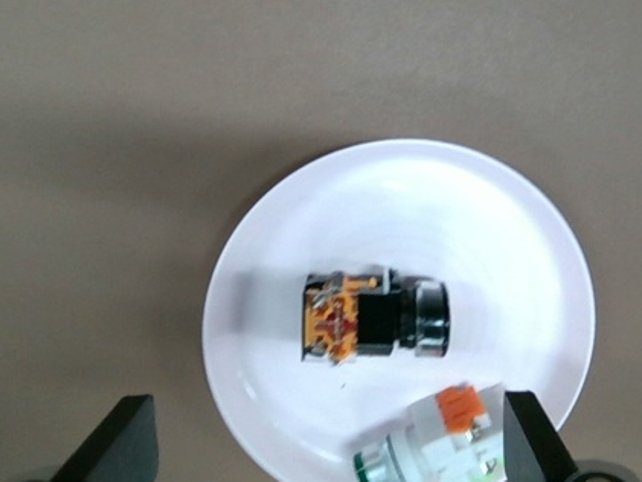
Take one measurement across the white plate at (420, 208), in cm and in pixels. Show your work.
Physical size ≈ 18.6 cm
Opposite edges: (256, 462), (536, 189)
Size in the image = √((536 - 256)² + (462 - 189)²) = 391 px
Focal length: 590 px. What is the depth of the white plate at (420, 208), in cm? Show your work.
Depth = focal length · physical size / size in the image = 590 · 18.6 / 391 = 28.1 cm
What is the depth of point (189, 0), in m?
0.264
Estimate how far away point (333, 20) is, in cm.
27.1
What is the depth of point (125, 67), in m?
0.266
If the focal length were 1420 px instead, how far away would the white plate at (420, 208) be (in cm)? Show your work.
Depth = focal length · physical size / size in the image = 1420 · 18.6 / 391 = 67.5 cm
